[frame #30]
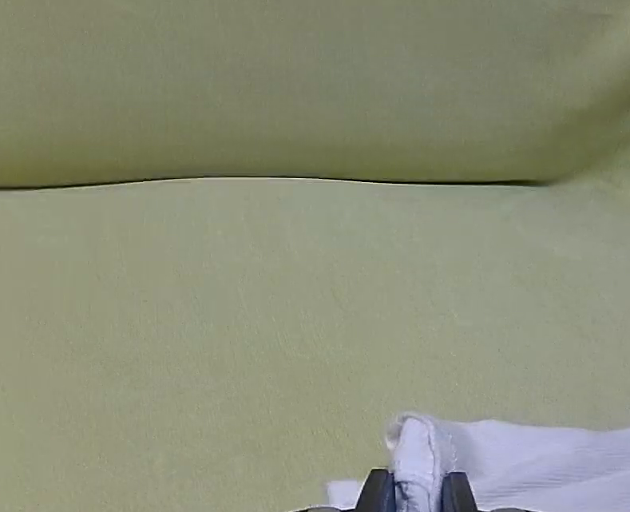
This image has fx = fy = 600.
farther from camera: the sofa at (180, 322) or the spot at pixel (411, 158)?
It's the spot at pixel (411, 158).

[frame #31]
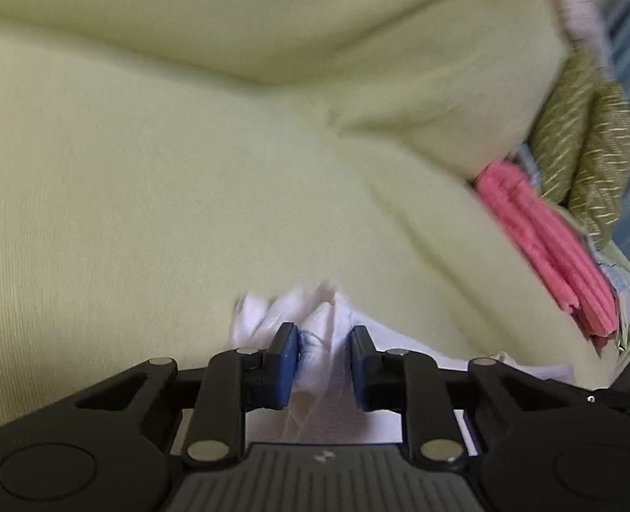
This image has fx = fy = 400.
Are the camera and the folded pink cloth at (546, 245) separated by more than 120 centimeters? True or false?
false

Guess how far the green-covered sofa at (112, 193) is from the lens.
23.0 centimeters or so.

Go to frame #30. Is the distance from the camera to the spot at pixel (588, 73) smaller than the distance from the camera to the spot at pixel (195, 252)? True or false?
false

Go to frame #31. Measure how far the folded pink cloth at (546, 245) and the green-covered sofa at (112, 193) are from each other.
Roughly 75.2 centimeters.

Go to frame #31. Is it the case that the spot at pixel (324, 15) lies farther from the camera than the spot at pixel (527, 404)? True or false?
true

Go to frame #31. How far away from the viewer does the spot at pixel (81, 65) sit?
Close to 30.2 centimeters.

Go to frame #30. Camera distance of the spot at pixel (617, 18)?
I'd estimate 48.4 centimeters.

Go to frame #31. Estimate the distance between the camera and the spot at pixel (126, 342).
Close to 16.9 centimeters.

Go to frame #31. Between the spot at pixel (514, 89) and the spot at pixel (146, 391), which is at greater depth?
The farther one is the spot at pixel (514, 89).

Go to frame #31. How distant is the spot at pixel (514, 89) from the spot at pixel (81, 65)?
Looks like 72.2 centimeters.

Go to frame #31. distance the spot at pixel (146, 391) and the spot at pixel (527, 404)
About 8.5 centimeters apart.

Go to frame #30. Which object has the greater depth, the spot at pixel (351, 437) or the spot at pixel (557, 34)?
That would be the spot at pixel (557, 34).

